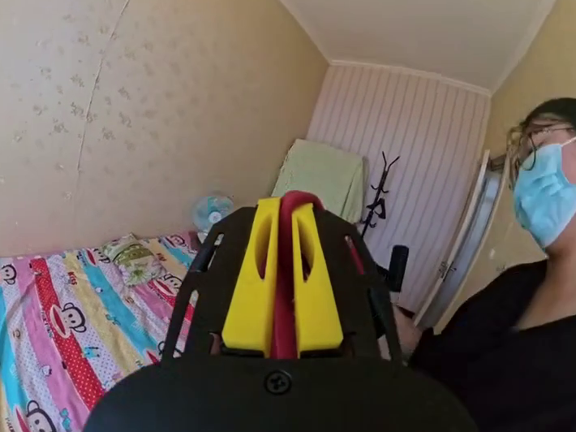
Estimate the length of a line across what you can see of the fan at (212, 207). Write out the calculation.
Real size ~ 32.4 cm
Edge pixels: (195, 226), (225, 195)
Size in the image = sqrt((225 - 195)**2 + (226 - 195)**2) = 43 px
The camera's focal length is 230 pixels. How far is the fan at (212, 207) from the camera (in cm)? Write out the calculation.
Depth = focal length * real size / size in the image = 230 * 32.4 / 43 = 173.3 cm
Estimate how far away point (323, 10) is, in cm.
158.5
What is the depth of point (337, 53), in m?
2.262
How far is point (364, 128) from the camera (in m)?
2.393
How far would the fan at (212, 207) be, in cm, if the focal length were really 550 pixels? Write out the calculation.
Depth = focal length * real size / size in the image = 550 * 32.4 / 43 = 414.4 cm
